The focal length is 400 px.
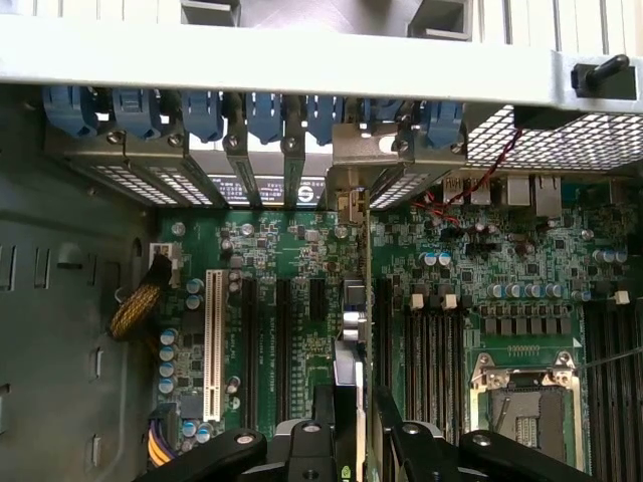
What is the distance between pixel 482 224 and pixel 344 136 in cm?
15.6

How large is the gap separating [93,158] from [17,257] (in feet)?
0.133

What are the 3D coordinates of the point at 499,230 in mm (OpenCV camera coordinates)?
(119, -10, 261)

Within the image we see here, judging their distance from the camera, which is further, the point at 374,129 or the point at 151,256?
the point at 151,256

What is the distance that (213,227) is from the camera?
245mm

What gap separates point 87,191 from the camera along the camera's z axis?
165mm

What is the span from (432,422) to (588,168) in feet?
0.581

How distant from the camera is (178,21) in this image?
277 millimetres

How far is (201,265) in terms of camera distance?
242 millimetres

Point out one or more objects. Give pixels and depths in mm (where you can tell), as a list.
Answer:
- gpu [361,302]
- CPU socket [527,407]: 252 mm

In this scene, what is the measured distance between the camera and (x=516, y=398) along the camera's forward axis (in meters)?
0.252

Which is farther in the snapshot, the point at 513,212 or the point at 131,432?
the point at 513,212

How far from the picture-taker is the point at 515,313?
257mm

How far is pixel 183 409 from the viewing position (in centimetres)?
22.9

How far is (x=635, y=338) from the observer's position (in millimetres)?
263

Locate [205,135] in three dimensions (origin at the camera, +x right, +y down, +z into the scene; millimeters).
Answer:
(-38, -37, 131)

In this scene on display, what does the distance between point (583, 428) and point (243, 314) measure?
0.233 m

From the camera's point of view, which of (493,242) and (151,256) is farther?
(493,242)
